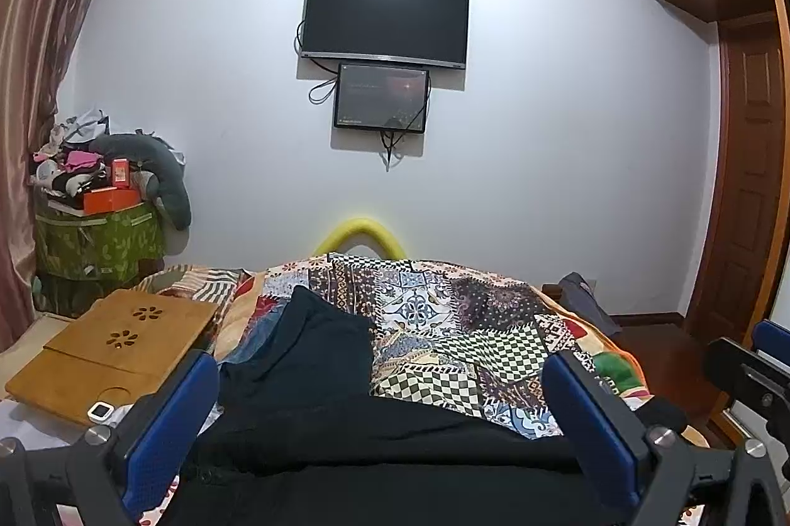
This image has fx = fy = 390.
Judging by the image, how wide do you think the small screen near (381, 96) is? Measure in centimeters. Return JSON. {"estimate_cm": 38.9}
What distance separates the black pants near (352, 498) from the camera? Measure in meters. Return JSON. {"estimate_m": 0.299}
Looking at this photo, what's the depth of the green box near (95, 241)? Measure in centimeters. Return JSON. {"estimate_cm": 129.7}
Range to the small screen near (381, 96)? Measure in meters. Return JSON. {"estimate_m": 1.586}
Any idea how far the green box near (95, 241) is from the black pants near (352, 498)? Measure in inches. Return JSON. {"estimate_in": 61.1}
